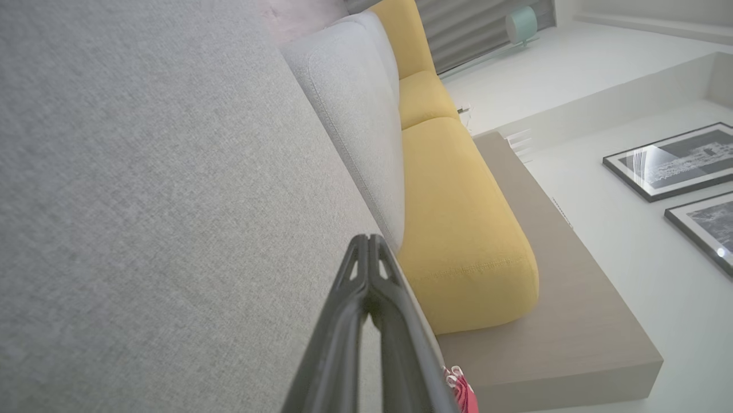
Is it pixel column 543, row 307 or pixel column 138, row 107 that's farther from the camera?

pixel column 543, row 307

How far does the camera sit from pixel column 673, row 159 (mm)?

roughly 1355 mm

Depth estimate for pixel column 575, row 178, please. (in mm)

roughly 1582 mm

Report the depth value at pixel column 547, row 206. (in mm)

roughly 1175 mm

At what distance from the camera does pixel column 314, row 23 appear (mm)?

roughly 1766 mm

